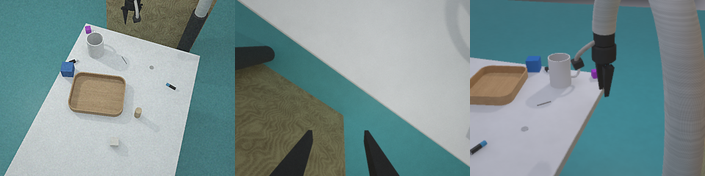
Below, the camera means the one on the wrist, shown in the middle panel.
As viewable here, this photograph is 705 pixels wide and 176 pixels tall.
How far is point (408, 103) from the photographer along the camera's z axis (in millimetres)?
180

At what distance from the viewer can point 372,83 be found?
16.7 cm

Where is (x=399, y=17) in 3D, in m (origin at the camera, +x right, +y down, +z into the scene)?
(0.049, -0.074, 0.147)

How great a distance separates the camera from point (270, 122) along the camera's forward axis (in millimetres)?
486

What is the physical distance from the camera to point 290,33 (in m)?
0.142

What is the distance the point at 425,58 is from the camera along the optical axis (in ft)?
0.534

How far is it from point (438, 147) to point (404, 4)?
125.4 centimetres

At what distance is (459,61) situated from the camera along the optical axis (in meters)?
0.168

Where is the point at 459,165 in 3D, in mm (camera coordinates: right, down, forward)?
(861, 630, 1174)

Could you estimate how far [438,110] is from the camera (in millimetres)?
186

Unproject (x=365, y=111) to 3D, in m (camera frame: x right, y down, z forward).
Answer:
(0.087, 0.163, 0.951)

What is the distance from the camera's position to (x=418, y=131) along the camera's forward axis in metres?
1.036

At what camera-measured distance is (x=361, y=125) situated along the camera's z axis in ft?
3.227
